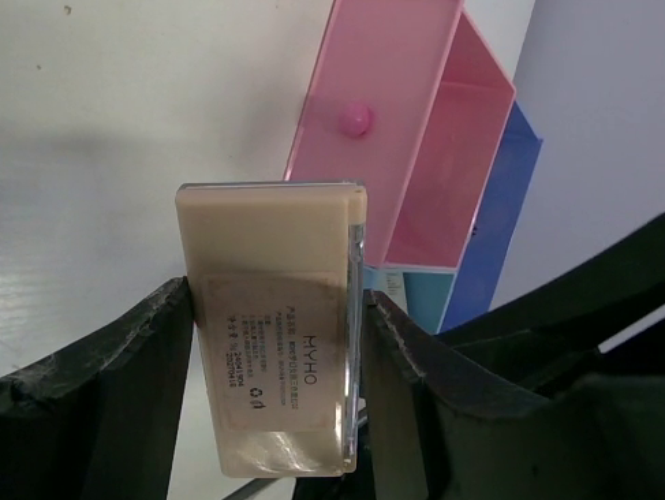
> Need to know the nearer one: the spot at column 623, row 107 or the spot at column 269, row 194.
The spot at column 269, row 194.
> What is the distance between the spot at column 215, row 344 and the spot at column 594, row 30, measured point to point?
27.7 in.
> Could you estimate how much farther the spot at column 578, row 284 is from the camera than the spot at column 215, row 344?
1.0 in.
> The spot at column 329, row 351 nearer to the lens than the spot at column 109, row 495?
No.
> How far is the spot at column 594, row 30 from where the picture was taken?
26.6 in.
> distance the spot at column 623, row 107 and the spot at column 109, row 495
28.9 in.
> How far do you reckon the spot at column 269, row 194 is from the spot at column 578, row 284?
4.2 in.
